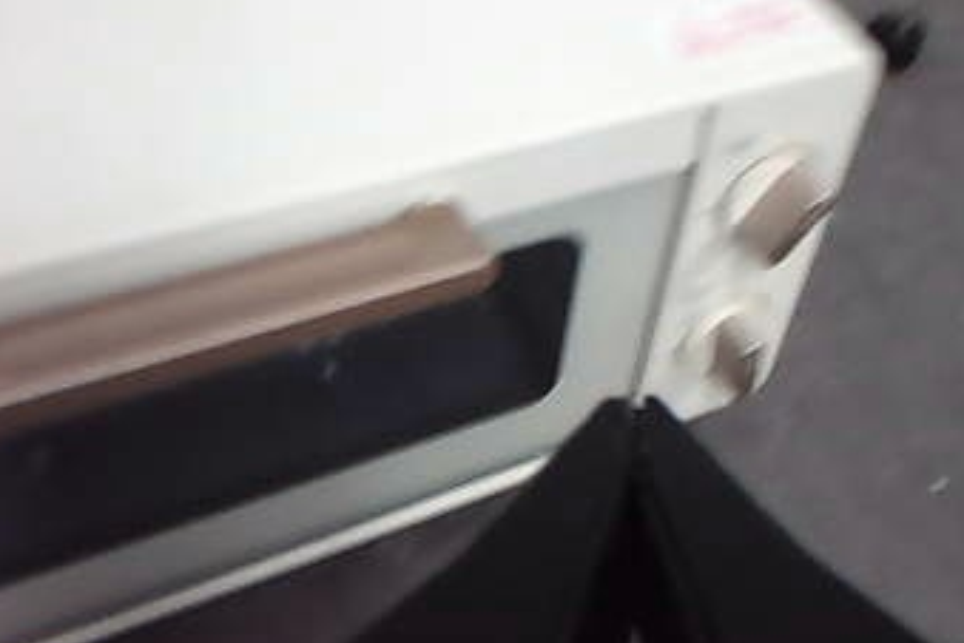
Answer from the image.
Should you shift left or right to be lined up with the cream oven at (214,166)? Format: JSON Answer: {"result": "left"}
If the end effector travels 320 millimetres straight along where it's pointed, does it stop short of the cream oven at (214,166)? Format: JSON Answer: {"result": false}
